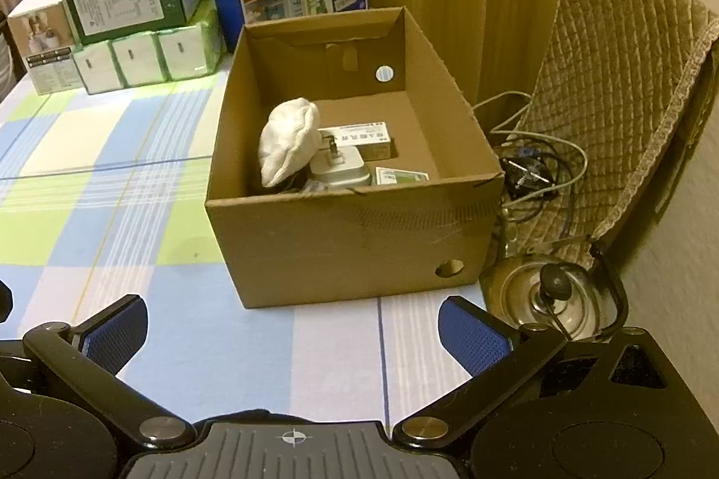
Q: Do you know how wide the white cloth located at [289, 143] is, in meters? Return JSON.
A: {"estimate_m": 0.061}
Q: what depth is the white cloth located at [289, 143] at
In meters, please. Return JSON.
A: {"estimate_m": 0.416}
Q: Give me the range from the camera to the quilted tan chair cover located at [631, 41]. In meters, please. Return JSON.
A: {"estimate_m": 0.556}
